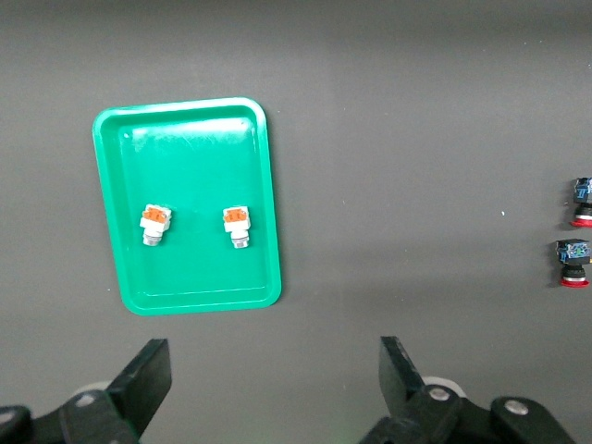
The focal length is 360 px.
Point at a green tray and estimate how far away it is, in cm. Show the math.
Location: (190, 157)
Endpoints: (177, 103), (196, 312)
Size in pixels = sqrt((196 - 177)^2 + (312 - 103)^2) = 210 px
Real size ≈ 33.2 cm
Depth = focal length * real size / size in pixels = 360 * 33.2 / 210 = 56.9 cm
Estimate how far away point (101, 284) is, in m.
0.613
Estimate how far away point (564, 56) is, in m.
0.539
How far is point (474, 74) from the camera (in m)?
0.545
